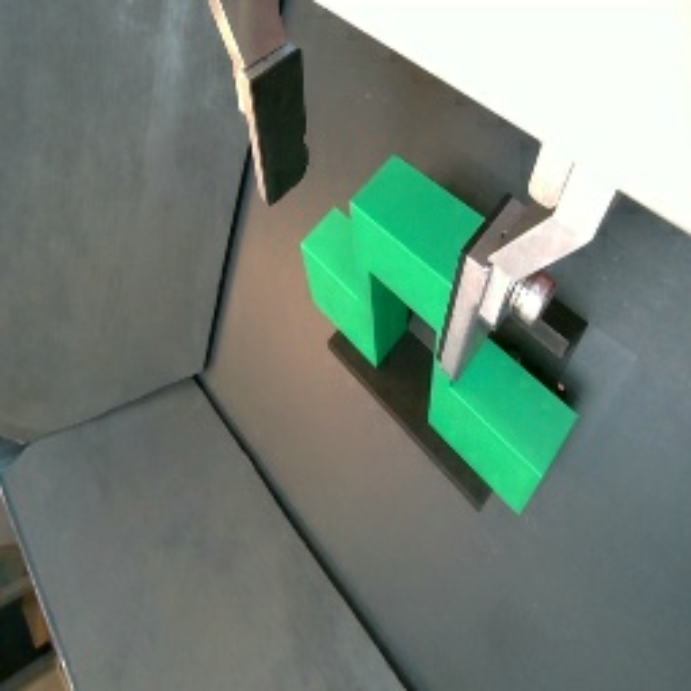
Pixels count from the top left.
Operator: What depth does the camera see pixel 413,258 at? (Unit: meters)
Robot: About 0.17 meters.
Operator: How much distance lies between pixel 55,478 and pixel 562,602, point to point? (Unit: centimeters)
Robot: ~46 centimeters
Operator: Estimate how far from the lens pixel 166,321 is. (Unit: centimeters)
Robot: 40 centimeters.
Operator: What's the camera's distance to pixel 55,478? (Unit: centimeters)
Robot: Approximately 43 centimeters.
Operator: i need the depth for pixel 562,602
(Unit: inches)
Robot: Maybe 10 inches.
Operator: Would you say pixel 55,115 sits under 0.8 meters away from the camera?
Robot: Yes.
